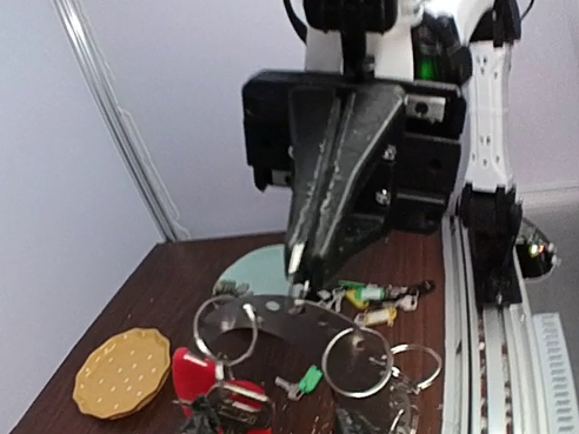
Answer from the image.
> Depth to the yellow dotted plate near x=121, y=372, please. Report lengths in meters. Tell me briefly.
Looks like 0.599 m.
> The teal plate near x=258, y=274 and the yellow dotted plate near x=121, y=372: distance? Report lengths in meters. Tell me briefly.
Estimated: 0.308 m.
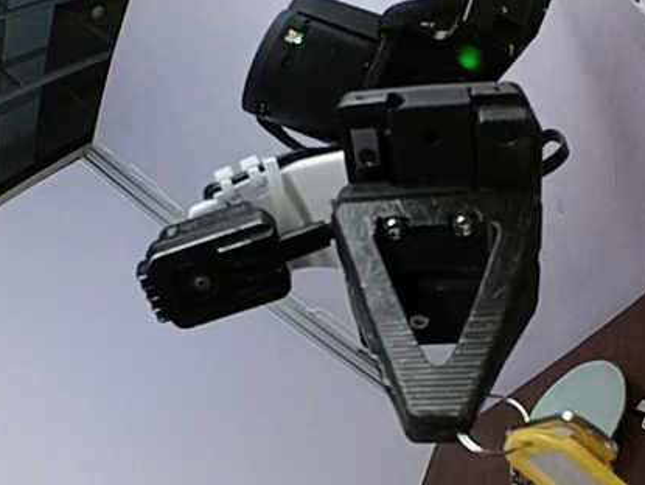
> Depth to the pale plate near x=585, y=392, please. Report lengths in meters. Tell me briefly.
Looks like 0.584 m.
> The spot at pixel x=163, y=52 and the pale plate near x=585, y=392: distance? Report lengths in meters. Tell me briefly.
Estimated: 0.836 m.
